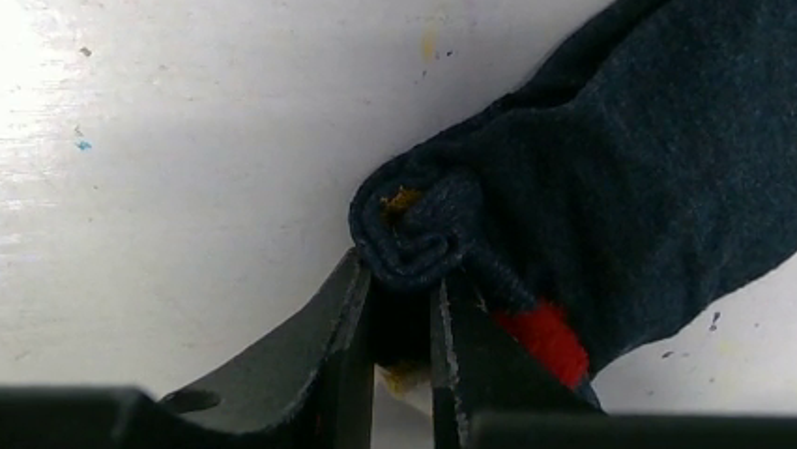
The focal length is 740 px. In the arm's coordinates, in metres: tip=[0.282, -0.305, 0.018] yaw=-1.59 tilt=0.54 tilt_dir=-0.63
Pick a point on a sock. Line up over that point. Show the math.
Sock: pixel (674, 152)
Spot straight below the gripper: (407, 267)
Gap right in the image ~ 0.057 m
Gap up in the image ~ 0.020 m
Image right, in the arm's axes = (cos(yaw), sin(yaw)) = (cos(-1.59), sin(-1.59)) = (-0.019, -1.000)
Image up, in the arm's axes = (-sin(yaw), cos(yaw)) = (1.000, -0.019)
Move = gap right * image right + gap up * image up = 0.057 * (-0.019, -1.000) + 0.020 * (1.000, -0.019) = (0.019, -0.057) m
Goal = tip + move = (0.282, -0.305) + (0.019, -0.057) = (0.301, -0.362) m
Length of the move = sqrt(0.019**2 + (-0.057)**2) = 0.060 m
Lined up already (within 0.02 m)? 0.060 >= 0.02, so no
